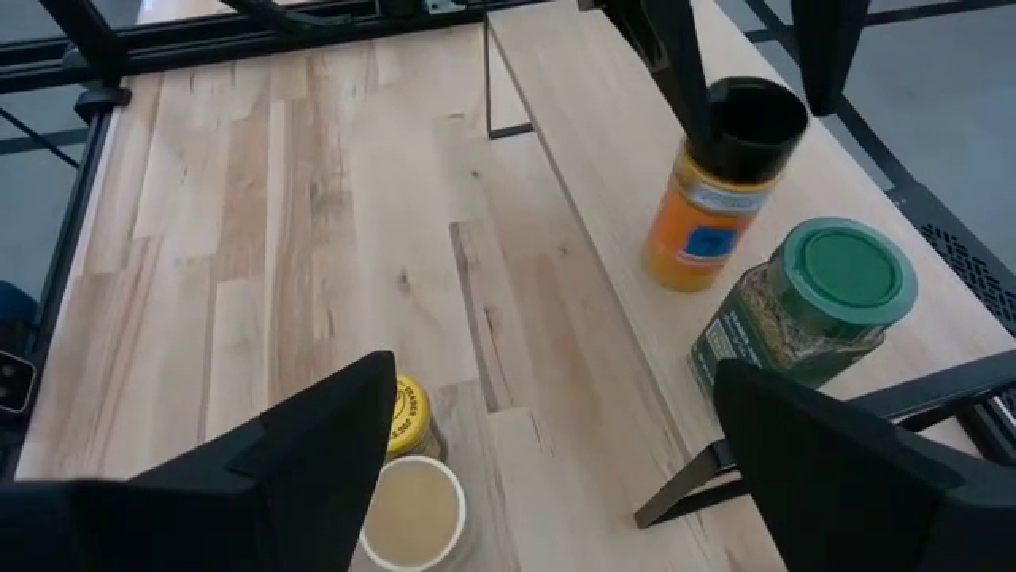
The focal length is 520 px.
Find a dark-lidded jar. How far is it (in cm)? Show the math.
Pixel: (810, 310)
Endpoints: (755, 267), (846, 367)
Apparent size = sqrt((846 - 755)^2 + (367 - 267)^2) = 135 px
True size: about 5.0 cm
Distance = focal length * true size / apparent size = 520 * 5.0 / 135 = 19.3 cm
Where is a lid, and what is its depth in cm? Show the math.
Pixel: (842, 270)
Endpoints: (792, 229), (887, 325)
Apparent size = sqrt((887 - 792)^2 + (325 - 229)^2) = 135 px
True size: about 4.3 cm
Distance = focal length * true size / apparent size = 520 * 4.3 / 135 = 16.6 cm
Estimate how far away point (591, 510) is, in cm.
37.2
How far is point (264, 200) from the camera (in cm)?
53.0
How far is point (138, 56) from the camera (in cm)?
63.7
